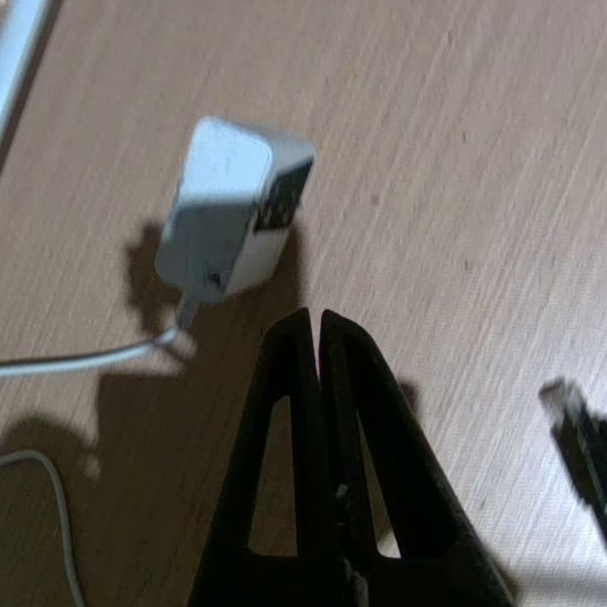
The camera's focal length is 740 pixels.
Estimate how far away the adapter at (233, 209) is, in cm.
24.1
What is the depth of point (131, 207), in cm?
32.4
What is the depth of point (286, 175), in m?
0.25
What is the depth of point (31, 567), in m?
0.32
